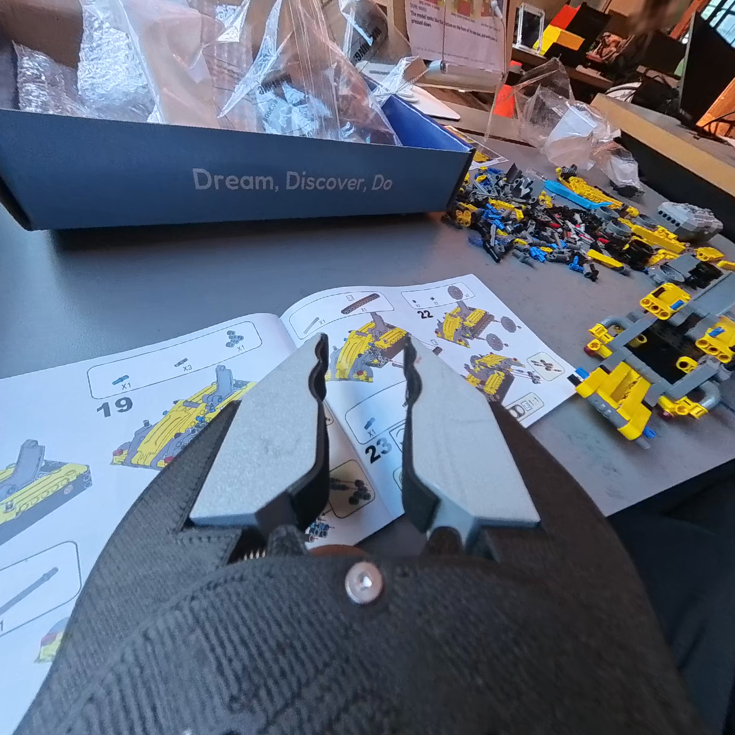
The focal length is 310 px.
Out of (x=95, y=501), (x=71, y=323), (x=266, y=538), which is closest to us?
(x=266, y=538)

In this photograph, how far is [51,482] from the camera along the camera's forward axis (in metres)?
0.111

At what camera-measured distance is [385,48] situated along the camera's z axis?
0.314m

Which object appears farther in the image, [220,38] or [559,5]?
[559,5]

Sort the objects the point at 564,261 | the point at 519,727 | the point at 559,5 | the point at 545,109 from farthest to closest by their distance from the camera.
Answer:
the point at 559,5 > the point at 545,109 > the point at 564,261 > the point at 519,727

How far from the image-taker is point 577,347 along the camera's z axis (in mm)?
247

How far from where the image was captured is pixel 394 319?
20.4cm

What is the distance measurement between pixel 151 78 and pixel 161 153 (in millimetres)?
48

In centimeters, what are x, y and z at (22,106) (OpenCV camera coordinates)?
(-20.2, -15.2, 18.0)

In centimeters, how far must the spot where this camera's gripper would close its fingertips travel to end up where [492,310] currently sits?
14.1

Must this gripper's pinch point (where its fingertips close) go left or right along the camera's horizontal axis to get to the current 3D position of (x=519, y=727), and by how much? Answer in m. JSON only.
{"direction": "right", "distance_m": 0.019}

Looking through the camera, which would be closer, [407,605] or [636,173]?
[407,605]

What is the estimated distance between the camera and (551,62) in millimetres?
456

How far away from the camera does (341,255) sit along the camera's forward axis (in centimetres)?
23.9

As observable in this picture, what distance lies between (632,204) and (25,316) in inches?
30.52

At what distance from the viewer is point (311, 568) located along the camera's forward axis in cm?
5.1

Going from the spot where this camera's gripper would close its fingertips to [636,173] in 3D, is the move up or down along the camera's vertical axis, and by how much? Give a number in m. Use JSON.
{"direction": "up", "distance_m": 0.327}

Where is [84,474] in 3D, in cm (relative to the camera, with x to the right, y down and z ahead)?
(-10.6, 4.0, 11.5)

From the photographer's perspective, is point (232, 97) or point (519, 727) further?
point (232, 97)

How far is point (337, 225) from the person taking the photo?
0.863 feet

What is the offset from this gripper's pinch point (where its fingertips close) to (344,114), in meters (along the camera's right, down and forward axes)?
(-0.020, -0.212, 0.125)

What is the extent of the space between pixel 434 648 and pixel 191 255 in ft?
0.744

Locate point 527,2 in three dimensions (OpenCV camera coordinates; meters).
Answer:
(0.754, -1.721, 1.455)

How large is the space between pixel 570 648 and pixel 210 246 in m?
0.244

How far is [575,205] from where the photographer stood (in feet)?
1.504

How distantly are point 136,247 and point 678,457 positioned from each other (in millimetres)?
373

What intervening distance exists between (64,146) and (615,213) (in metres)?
0.582
